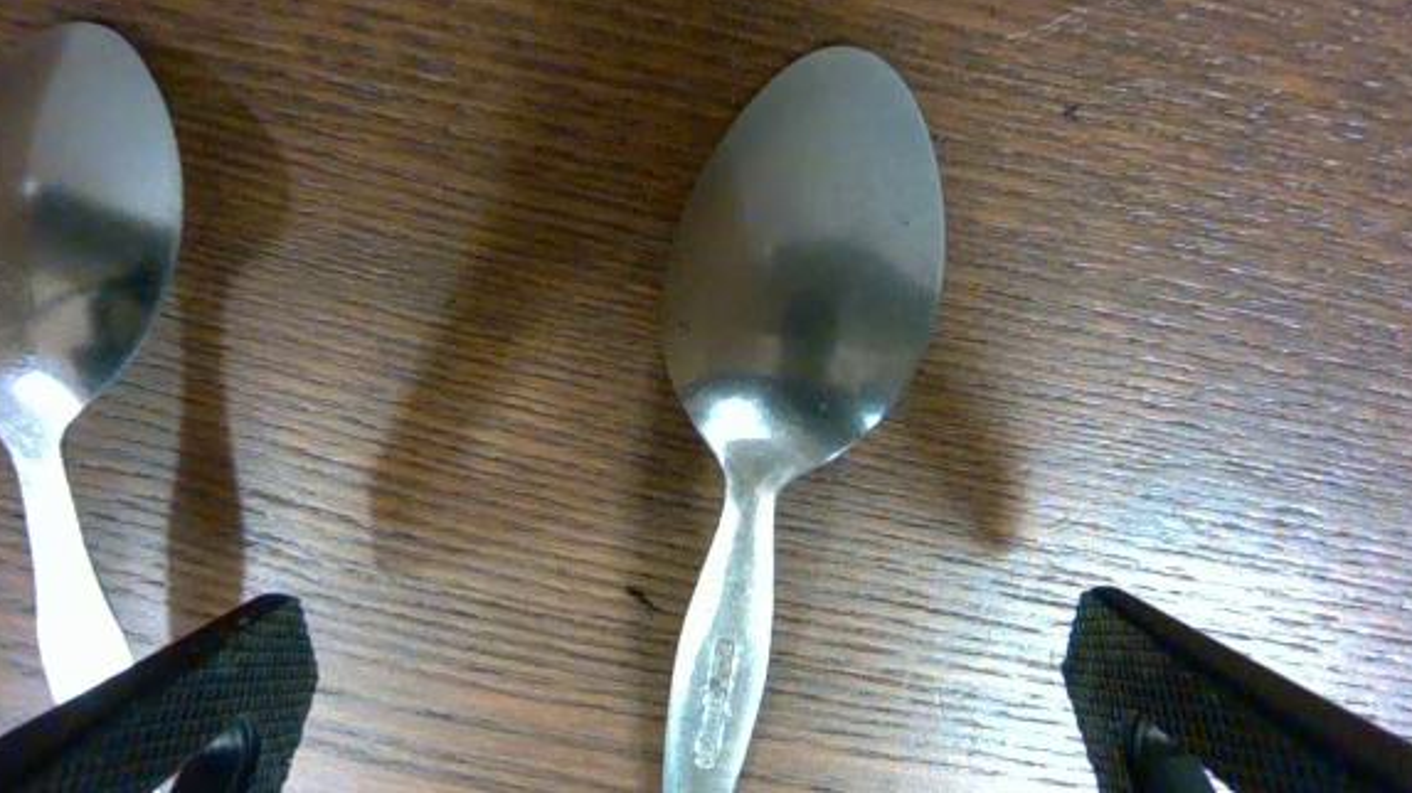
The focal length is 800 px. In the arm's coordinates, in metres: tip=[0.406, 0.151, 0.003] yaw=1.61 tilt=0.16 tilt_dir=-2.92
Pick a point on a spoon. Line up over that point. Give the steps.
Spoon: at (804, 277)
Spot straight below the gripper: (688, 611)
Error right in the image ≈ 0.012 m
Error up in the image ≈ 0.044 m
Image right, in the arm's axes = (cos(yaw), sin(yaw)) = (cos(1.61), sin(1.61)) = (-0.039, 0.999)
Image up, in the arm's axes = (-sin(yaw), cos(yaw)) = (-0.999, -0.039)
Move = error right × image right + error up × image up = 0.012 × (-0.039, 0.999) + 0.044 × (-0.999, -0.039) = (-0.044, 0.010) m
Target = tip + move = (0.406, 0.151) + (-0.044, 0.010) = (0.362, 0.161) m
Length of the move = √((-0.044)² + 0.010²) = 0.045 m
Lined up before moving (within 0.02 m)? 0.045 ≥ 0.02, so no
